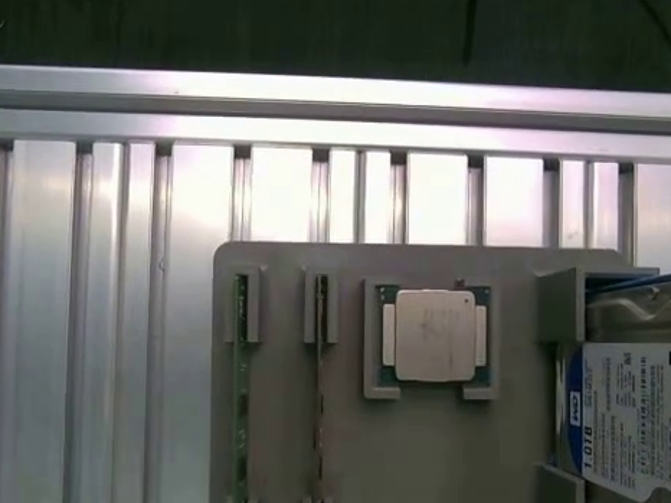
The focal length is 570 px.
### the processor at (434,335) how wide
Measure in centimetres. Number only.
4.9

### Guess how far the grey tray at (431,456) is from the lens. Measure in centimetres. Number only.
27.8

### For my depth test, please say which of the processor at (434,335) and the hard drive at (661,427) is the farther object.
processor

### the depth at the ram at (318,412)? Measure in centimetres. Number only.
27.1

